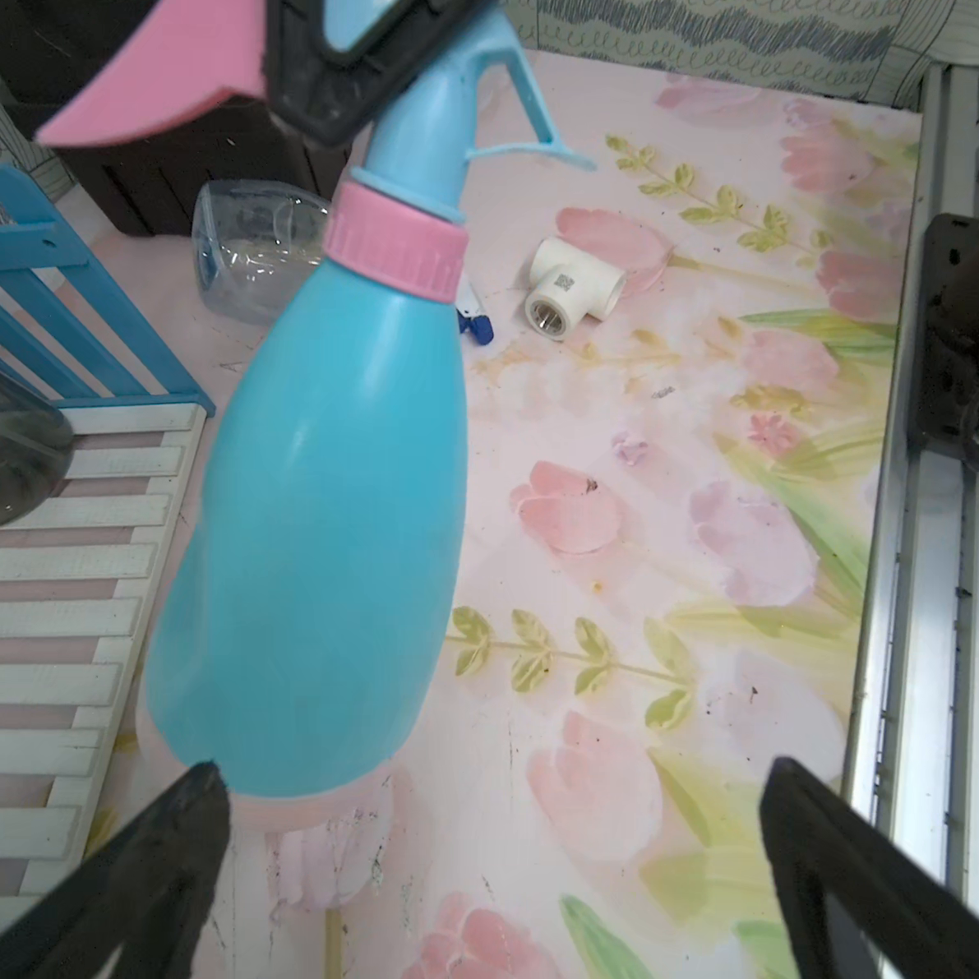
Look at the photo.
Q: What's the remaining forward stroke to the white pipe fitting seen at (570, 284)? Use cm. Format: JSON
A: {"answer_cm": 32.4}
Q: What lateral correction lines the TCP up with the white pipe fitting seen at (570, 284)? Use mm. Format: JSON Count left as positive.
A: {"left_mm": -51}
